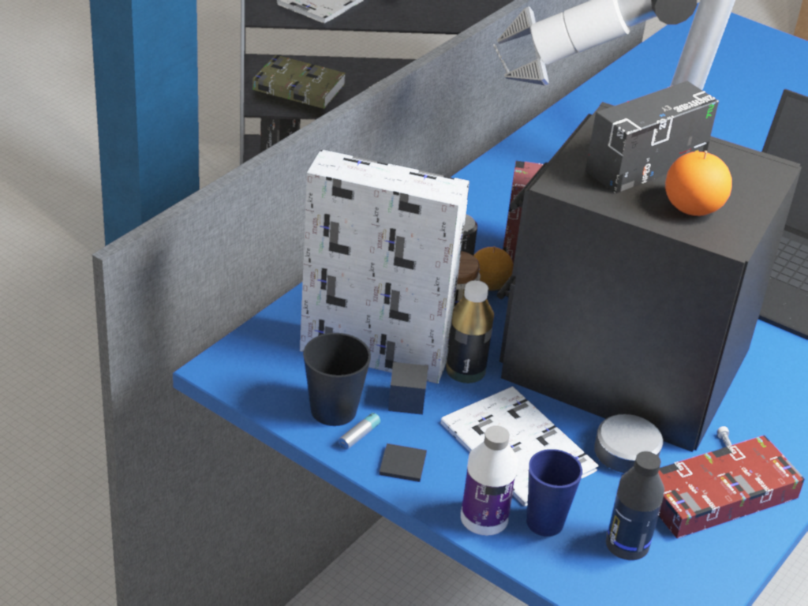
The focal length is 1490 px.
How far off is the bottle at (489, 483) from whoever took this picture?
Answer:
Roughly 1.77 m.
What's the depth to the can at (625, 441)?
Answer:
Roughly 1.93 m.
Depth reading at the block at (408, 388)?
Answer:
Roughly 1.96 m.
